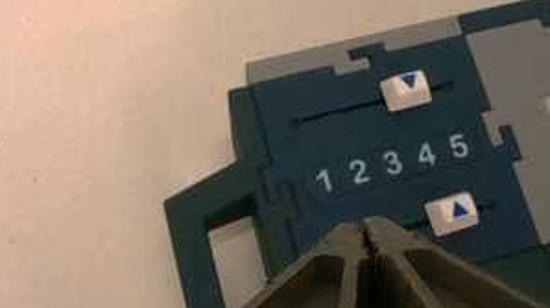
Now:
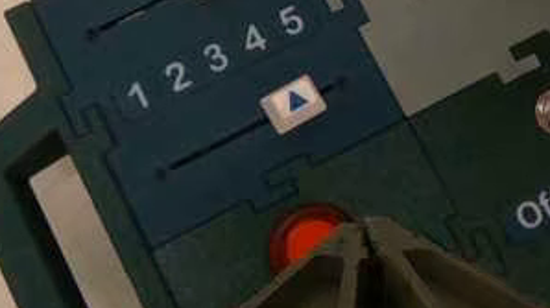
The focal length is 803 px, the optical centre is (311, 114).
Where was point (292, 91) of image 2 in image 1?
[456, 201]
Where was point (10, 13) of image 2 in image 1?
[232, 93]
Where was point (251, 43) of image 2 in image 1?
[423, 157]
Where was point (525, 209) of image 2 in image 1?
out of view
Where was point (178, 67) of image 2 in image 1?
[360, 164]
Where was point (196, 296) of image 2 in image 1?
out of view
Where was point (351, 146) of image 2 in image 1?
[492, 259]
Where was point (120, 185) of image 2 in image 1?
[296, 250]
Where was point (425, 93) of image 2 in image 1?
out of view
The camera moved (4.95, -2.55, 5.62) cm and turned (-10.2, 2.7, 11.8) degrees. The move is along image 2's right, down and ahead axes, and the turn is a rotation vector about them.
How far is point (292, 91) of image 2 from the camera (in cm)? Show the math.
Match in image 1: (456, 201)
Lens distortion: small
Corrected for the turn = (456, 201) rotated by (10.2, -2.7, -11.8) degrees = (417, 31)
Shift in x = 417 − 292 = 125 px
Pixels from centre = 417 − 311 = 106 px
Depth = (focal length × move right − pixels from centre × move ahead) / shift = (803 × 4.95 − 106 × 5.62) / 125 = (3974.85 − 595.72) / 125 = 3379.13 / 125 = 27.0 cm
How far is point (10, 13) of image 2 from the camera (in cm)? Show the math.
Match in image 1: (232, 93)
Lens distortion: small
Corrected for the turn = (232, 93) rotated by (10.2, -2.7, -11.8) degrees = (174, -31)
Shift in x = 174 − 10 = 164 px
Pixels from centre = 174 − 311 = -137 px
Depth = (focal length × move right − pixels from centre × move ahead) / shift = (803 × 4.95 − (-137) × 5.62) / 164 = (3974.85 − (-769.94)) / 164 = 4744.79 / 164 = 28.9 cm
